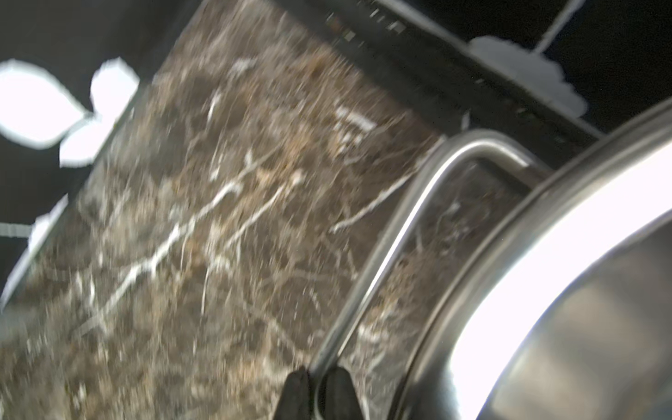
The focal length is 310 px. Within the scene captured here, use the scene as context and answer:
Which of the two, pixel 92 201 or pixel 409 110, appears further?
pixel 92 201

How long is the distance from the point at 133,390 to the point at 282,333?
190 mm

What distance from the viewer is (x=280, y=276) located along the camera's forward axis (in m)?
0.284

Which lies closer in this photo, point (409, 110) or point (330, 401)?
point (330, 401)

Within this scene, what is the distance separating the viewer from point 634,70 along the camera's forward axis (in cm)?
20.3

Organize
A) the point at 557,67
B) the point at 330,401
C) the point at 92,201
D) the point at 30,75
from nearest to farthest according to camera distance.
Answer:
the point at 330,401, the point at 557,67, the point at 30,75, the point at 92,201

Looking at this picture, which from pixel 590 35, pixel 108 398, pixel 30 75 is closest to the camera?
pixel 590 35

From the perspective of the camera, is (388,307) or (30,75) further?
(30,75)

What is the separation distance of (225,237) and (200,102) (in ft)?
0.455

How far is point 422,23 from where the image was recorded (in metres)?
0.307

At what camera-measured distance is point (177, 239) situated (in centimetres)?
31.8

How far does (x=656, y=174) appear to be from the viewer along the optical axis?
3.05 inches

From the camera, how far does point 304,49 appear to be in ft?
0.954

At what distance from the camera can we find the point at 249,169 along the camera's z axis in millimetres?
299

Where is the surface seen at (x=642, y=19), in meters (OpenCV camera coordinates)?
(0.161, -0.095, 0.176)

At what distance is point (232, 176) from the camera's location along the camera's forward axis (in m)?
0.305

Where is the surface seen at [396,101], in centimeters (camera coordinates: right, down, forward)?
(4.9, -8.5, 26.5)

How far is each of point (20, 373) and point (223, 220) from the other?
351 mm

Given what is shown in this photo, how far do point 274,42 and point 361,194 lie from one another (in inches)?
6.57

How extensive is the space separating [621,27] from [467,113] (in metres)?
0.098

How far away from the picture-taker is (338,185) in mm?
274

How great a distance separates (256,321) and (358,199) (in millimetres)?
142

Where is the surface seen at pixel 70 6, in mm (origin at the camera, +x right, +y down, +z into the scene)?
(-254, -181, 274)
